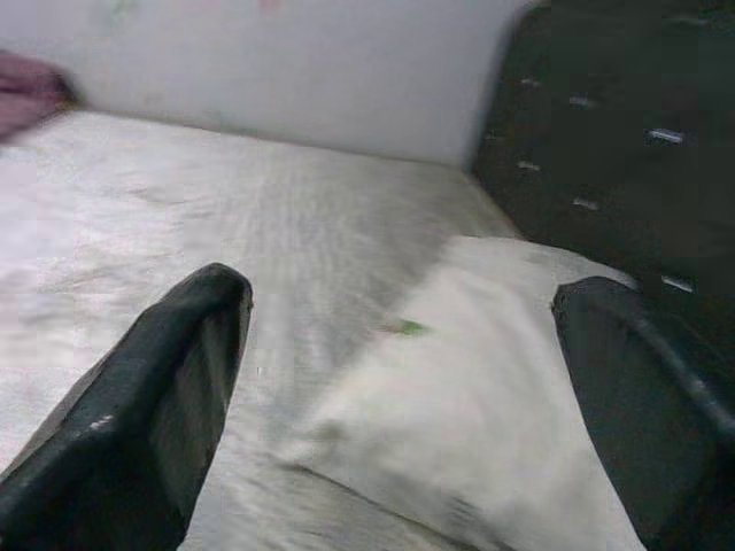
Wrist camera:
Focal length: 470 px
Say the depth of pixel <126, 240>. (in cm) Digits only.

84.1

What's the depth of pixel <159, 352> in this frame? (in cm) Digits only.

6.5

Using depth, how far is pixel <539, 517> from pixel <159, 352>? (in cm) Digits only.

42.8

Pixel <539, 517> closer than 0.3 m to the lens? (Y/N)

N

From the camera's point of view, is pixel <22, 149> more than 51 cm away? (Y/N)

Y

